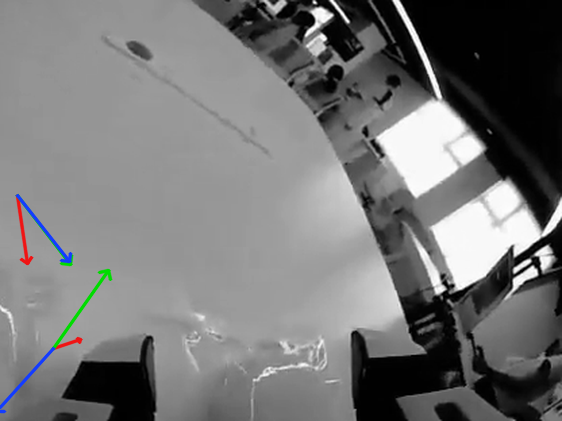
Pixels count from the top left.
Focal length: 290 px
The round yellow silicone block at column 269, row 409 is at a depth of 12.7 centimeters.
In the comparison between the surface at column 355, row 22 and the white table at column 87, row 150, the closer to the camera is the white table at column 87, row 150.
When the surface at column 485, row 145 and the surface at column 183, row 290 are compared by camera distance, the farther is the surface at column 485, row 145.
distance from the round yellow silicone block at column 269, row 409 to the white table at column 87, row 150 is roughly 20.1 centimeters
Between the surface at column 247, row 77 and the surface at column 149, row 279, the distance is 56.2 centimeters.
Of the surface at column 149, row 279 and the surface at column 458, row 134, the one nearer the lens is the surface at column 149, row 279.
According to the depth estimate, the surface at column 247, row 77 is 60.1 centimeters from the camera.
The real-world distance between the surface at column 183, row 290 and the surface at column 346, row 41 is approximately 377.5 centimeters.
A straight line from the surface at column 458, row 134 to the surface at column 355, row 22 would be 348.1 centimeters long.
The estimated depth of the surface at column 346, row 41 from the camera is 311.0 centimeters.
